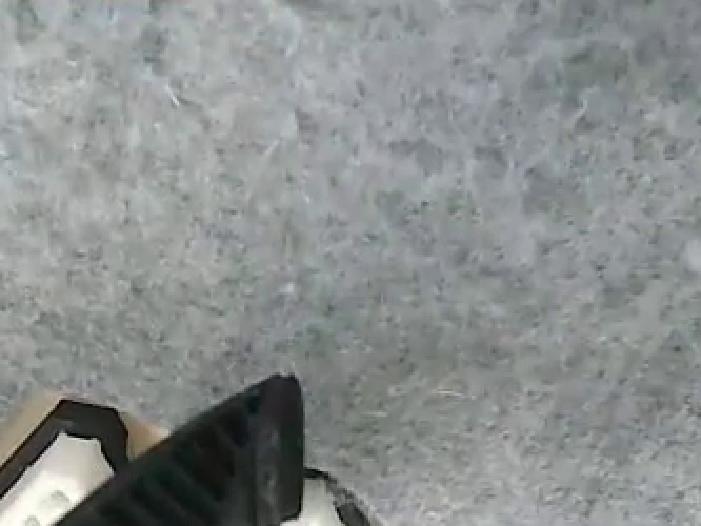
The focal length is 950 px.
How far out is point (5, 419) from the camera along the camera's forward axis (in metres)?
0.234

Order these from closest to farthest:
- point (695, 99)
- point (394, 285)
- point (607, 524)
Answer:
point (695, 99) → point (394, 285) → point (607, 524)

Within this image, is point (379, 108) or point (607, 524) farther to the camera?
point (607, 524)

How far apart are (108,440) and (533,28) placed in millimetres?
140

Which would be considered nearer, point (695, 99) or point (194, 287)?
point (695, 99)

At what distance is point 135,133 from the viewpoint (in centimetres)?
19.3

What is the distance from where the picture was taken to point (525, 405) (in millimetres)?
220

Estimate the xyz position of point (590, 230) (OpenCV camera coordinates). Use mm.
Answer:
(50, -7, 195)

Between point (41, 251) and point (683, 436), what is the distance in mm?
153

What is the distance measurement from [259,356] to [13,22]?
0.285 ft

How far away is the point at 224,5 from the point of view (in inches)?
7.00

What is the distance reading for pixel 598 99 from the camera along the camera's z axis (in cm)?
18.1

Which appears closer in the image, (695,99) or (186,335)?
(695,99)

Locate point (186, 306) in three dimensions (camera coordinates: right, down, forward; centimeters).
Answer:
(-3.6, 1.0, 21.2)

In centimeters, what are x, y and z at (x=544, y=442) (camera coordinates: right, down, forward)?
(4.6, 4.3, 22.7)

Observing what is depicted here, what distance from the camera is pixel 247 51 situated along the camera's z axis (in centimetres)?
18.2

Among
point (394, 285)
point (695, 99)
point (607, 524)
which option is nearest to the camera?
point (695, 99)

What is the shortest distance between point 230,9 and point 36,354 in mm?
96

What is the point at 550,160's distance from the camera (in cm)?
18.8

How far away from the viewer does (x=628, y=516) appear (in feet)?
0.778

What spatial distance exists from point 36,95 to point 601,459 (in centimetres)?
15.2

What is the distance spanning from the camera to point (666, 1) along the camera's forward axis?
172 millimetres

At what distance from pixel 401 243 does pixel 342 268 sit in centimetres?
1.4
